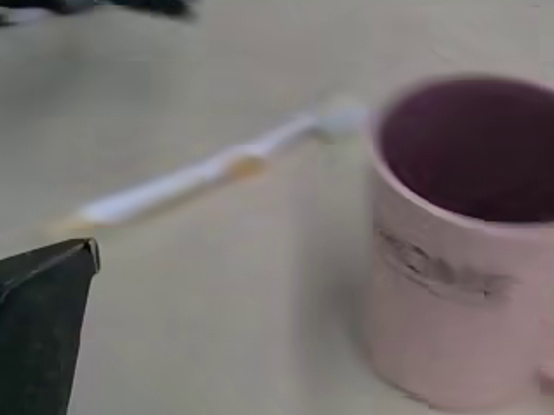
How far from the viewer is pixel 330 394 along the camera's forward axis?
0.828 feet

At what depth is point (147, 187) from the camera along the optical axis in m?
0.318

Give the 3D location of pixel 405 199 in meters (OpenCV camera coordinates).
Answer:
(0.035, -0.002, 0.188)

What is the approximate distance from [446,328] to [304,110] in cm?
19.1

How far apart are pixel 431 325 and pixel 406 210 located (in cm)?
4.6

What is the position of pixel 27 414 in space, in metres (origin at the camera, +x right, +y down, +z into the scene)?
(-0.028, 0.023, 0.077)

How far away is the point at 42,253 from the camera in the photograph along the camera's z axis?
91 millimetres

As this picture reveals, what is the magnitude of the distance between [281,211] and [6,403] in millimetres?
252

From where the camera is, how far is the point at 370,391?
0.829 feet

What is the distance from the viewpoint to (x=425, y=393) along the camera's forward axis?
0.801 feet

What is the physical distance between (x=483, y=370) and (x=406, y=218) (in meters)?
0.067

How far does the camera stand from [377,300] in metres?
0.233

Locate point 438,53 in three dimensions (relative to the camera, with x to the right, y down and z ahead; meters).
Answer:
(0.100, -0.096, 0.422)

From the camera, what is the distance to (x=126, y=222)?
0.315 m

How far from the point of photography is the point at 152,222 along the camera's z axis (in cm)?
32.2

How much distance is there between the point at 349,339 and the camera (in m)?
0.270

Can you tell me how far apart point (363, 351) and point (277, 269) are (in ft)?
0.178
